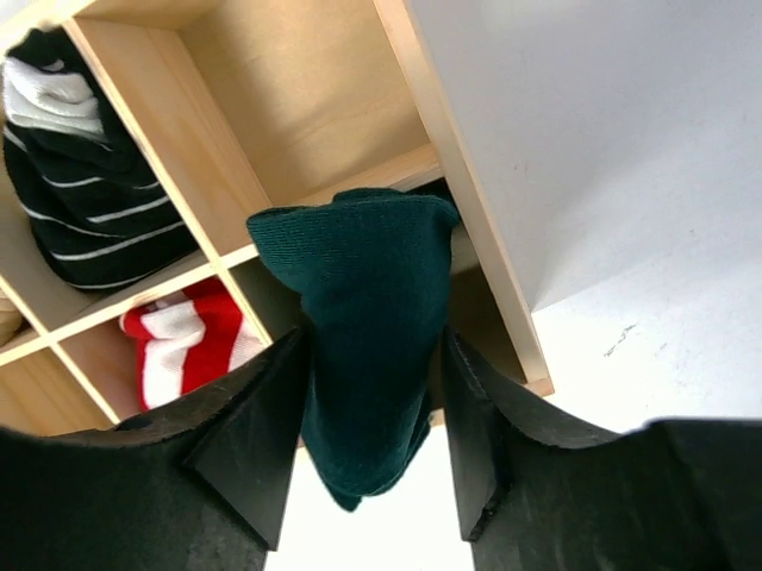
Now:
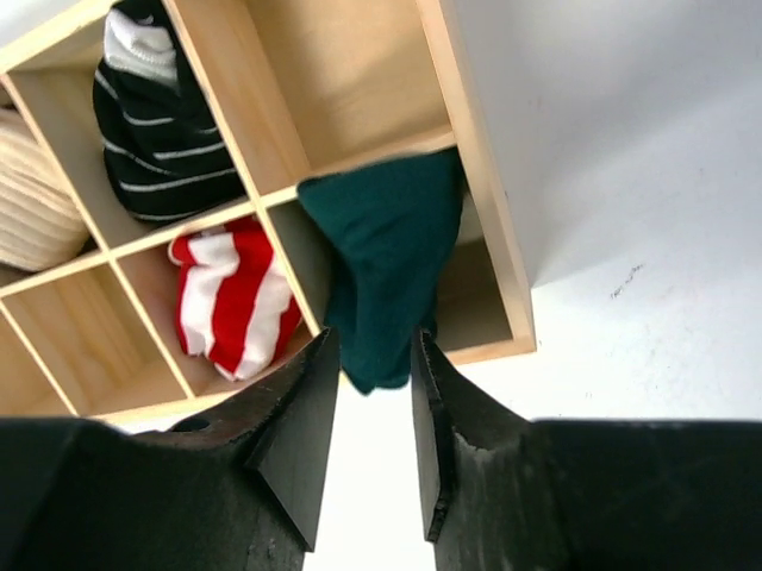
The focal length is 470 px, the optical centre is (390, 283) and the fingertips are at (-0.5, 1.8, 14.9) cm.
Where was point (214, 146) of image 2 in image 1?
[158, 202]
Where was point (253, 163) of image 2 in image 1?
[205, 216]
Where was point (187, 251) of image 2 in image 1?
[142, 326]
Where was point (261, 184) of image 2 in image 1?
[218, 240]
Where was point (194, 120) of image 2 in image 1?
[130, 177]
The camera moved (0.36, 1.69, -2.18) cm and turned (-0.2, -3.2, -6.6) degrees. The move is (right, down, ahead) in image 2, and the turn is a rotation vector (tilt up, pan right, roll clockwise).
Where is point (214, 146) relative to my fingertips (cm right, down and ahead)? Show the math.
In image 1: (158, 202)
Lens distortion: small
Without the rotation = (158, 202) rotated by (0.2, 3.2, 6.6) degrees = (200, 178)
Parallax in y = 178 − 146 = 32 px
Pixels from centre = 178 − 283 = -105 px
Depth = (focal length × move down − pixels from centre × move ahead) ÷ parallax = (470 × 1.69 − (-105) × (-2.18)) ÷ 32 = (794.3 − 228.9) ÷ 32 = 565.4 ÷ 32 = 17.7 cm
Right of the camera = (x − centre x) × depth ÷ focal length = (214 − 390) × 17.7 ÷ 470 = -6.6 cm
Down from the camera = (y − centre y) × depth ÷ focal length = (146 − 283) × 17.7 ÷ 470 = -5.2 cm
From the fingertips = (right, down, depth) − fingertips = (-6.6, -5.2, 17.7) − (-0.5, 1.8, 14.9) = (-6.1, -7.0, 2.8) cm
Between the fingers? no
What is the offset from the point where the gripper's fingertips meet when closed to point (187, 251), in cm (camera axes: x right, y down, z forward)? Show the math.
In image 1: (142, 326)
Lens distortion: small
Without the rotation = (142, 326) rotated by (0.2, 3.2, 6.6) degrees = (172, 297)
Parallax in y = 297 − 251 = 46 px
Pixels from centre = 297 − 283 = 14 px
Depth = (focal length × move down − pixels from centre × move ahead) ÷ parallax = (470 × 1.69 − 14 × (-2.18)) ÷ 46 = (794.3 − (-30.52)) ÷ 46 = 824.82 ÷ 46 = 17.9 cm
Right of the camera = (x − centre x) × depth ÷ focal length = (187 − 390) × 17.9 ÷ 470 = -7.7 cm
Down from the camera = (y − centre y) × depth ÷ focal length = (251 − 283) × 17.9 ÷ 470 = -1.2 cm
From the fingertips = (right, down, depth) − fingertips = (-7.7, -1.2, 17.9) − (-0.5, 1.8, 14.9) = (-7.2, -3.0, 3.0) cm
Between the fingers? no
